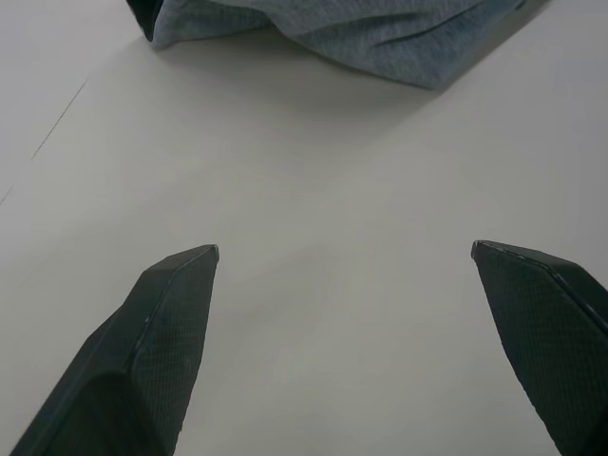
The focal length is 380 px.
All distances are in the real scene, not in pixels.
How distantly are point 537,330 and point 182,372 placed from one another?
7.1 cm

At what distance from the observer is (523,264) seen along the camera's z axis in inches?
3.12

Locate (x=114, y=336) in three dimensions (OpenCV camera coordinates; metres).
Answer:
(-0.031, 0.017, 0.060)

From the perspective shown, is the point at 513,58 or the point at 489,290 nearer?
the point at 489,290

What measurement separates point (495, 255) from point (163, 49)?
0.984ft

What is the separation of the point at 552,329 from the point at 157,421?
7.3 cm

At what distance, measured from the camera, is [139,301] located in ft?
0.218

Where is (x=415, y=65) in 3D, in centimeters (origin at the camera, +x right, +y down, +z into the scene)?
(6.6, -9.7, 21.9)

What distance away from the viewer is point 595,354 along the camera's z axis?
60mm

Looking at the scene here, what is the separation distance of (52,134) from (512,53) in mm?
328

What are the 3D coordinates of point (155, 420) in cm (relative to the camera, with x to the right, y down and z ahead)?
(-2.5, 3.2, 6.2)

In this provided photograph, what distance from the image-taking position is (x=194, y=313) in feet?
0.268

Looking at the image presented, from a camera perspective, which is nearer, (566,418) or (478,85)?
(566,418)

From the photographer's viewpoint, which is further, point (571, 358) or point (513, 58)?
point (513, 58)

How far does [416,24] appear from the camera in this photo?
0.673 feet

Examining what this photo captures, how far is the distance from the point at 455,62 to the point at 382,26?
0.157 feet

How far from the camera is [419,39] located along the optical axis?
21.3 centimetres

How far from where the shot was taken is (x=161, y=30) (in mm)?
272

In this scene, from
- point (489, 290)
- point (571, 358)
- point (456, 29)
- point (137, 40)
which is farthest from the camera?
point (137, 40)

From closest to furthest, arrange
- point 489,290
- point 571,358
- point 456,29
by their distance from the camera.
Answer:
point 571,358 → point 489,290 → point 456,29

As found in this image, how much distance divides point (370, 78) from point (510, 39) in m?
0.092

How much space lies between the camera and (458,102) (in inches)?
8.92

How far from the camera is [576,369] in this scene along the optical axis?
64 mm
